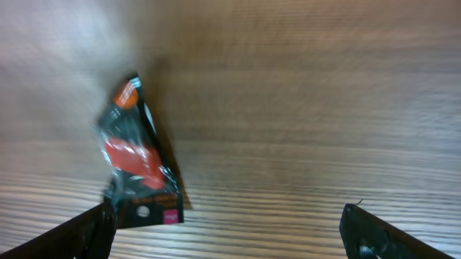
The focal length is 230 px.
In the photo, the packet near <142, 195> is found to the left of the gripper.
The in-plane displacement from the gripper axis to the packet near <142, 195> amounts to 0.081 meters left and 0.077 meters down.
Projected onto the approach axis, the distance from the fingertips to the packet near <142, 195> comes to 0.101 meters.
